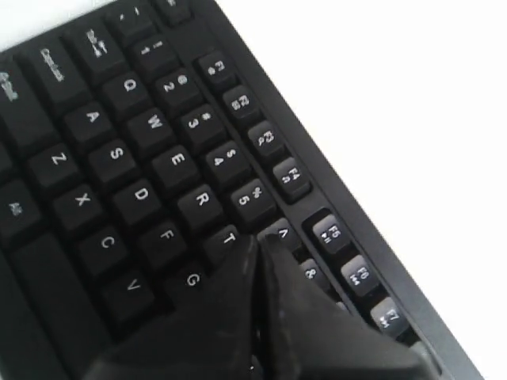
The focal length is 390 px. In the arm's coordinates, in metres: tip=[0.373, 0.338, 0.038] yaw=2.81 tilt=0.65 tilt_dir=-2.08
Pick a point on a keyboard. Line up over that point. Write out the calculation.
Keyboard: at (154, 146)
Where the gripper would land: (244, 284)
Gap right in the image ~ -0.038 m
Gap up in the image ~ 0.054 m
Image right, in the arm's axes = (cos(yaw), sin(yaw)) = (cos(2.81), sin(2.81)) = (-0.946, 0.326)
Image up, in the arm's axes = (-sin(yaw), cos(yaw)) = (-0.326, -0.946)
Move = gap right * image right + gap up * image up = -0.038 * (-0.946, 0.326) + 0.054 * (-0.326, -0.946) = (0.018, -0.063) m
New position = tip + move = (0.373, 0.338) + (0.018, -0.063) = (0.391, 0.275) m
Distance to move = sqrt(0.018**2 + (-0.063)**2) = 0.066 m
Lined up before the move (within 0.02 m)? 0.066 >= 0.02, so no
